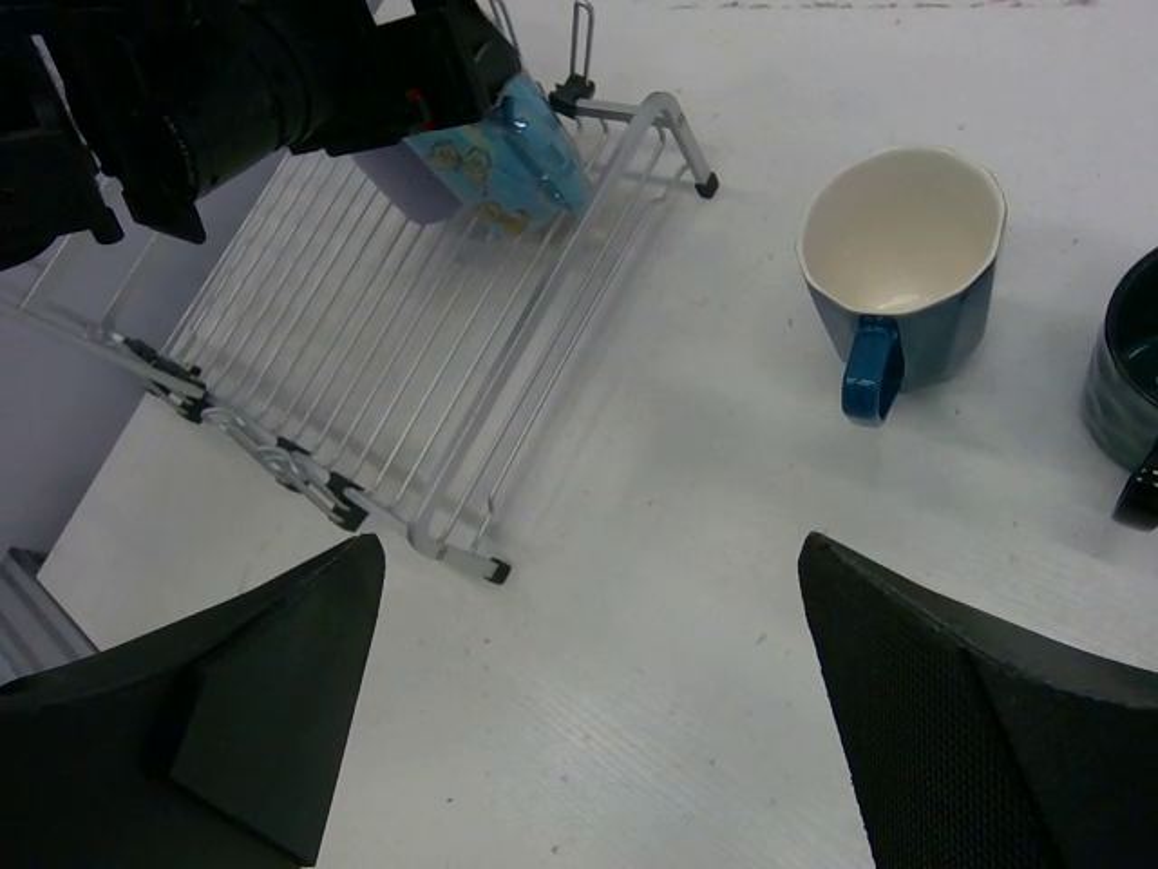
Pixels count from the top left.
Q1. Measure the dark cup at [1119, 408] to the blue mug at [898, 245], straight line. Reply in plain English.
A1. Close to 111 millimeters.

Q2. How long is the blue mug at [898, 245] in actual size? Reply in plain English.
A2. 111 millimeters end to end.

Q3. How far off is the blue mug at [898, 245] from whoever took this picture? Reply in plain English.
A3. About 301 millimeters.

